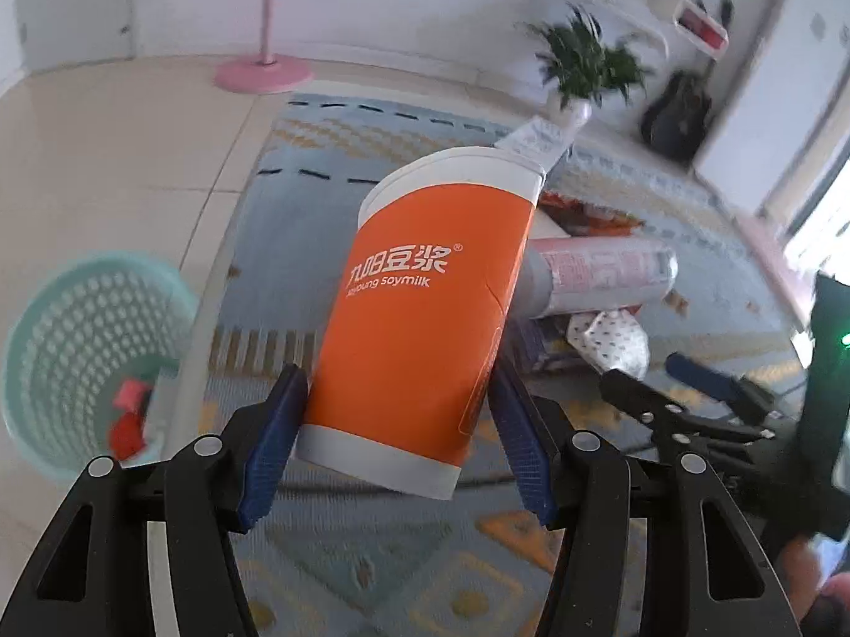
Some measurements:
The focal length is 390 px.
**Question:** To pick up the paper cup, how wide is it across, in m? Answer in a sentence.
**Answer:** To grasp the paper cup, the gripper must open about 0.053m.

